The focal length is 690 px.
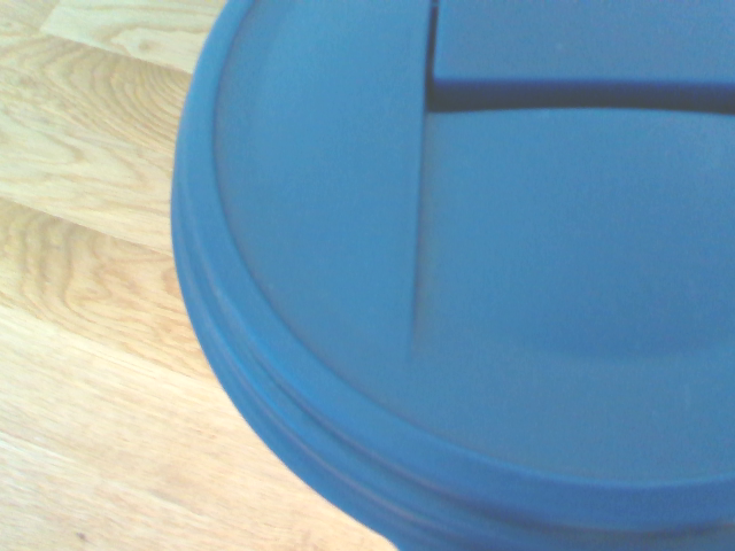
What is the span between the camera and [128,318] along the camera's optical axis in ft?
1.090

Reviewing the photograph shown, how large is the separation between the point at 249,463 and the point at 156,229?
0.416ft

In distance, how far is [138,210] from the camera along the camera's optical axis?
354mm

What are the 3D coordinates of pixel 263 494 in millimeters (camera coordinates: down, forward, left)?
(95, 296, 45)

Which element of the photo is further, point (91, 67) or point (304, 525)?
point (91, 67)

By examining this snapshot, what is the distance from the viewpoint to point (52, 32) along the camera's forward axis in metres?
0.399

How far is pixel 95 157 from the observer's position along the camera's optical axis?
367 mm

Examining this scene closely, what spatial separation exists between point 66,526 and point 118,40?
25.8cm

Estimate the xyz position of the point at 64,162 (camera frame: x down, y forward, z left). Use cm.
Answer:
(-5.6, 36.6, 15.8)

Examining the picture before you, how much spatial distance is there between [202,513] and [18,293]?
0.141m

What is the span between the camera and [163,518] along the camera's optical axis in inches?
11.61

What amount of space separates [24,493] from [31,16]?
0.267 metres

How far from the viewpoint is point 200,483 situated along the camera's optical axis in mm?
300

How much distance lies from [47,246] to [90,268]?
0.026 metres

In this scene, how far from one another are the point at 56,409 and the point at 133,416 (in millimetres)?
35

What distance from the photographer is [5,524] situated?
29.7 cm

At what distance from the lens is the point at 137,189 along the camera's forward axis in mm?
358

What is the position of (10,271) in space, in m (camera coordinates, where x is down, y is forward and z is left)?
(0.001, 0.343, 0.175)

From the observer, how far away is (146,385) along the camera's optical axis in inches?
12.57
